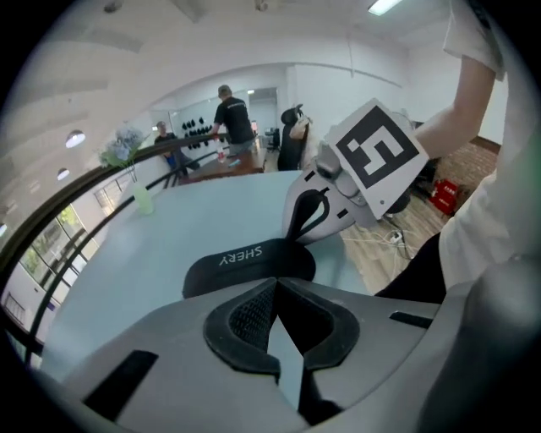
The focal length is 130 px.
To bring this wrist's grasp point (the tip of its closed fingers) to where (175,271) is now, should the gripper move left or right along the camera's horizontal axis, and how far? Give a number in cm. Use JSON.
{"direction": "left", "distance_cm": 18.8}

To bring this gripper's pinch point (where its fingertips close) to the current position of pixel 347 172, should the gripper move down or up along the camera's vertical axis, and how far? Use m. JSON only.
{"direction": "up", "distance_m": 0.098}

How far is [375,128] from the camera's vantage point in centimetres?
7.7

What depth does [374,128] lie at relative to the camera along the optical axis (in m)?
0.078

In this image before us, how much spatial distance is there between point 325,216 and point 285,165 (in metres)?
1.162

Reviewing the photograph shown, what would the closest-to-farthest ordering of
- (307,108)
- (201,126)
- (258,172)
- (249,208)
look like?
1. (249,208)
2. (258,172)
3. (307,108)
4. (201,126)

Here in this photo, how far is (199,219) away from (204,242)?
10.1 cm

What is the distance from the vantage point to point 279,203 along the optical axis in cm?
33.8

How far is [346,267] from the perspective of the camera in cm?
17.1

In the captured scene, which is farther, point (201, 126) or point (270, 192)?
point (201, 126)

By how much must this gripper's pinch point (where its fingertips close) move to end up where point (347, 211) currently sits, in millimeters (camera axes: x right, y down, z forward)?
(75, -58, 27)

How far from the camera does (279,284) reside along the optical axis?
97 millimetres

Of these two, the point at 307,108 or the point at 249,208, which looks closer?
the point at 249,208

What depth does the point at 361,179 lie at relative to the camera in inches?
3.81

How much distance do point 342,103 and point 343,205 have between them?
2856 mm

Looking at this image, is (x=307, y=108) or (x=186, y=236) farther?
(x=307, y=108)

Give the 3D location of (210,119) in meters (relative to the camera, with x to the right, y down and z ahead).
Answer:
(-2.149, -3.137, 3.369)

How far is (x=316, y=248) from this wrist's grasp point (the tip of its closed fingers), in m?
0.114

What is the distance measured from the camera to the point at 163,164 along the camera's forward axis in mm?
2019

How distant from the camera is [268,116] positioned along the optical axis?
3643mm

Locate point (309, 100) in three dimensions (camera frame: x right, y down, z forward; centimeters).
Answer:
(62.2, -207.2, 180.9)

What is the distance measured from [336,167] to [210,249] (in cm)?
24.4

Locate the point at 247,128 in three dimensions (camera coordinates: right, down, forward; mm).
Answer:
(-390, -1205, 1558)

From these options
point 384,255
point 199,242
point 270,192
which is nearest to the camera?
point 199,242

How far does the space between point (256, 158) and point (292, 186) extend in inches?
37.06

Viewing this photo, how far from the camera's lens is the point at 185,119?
3.243 metres

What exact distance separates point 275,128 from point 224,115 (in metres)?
3.073
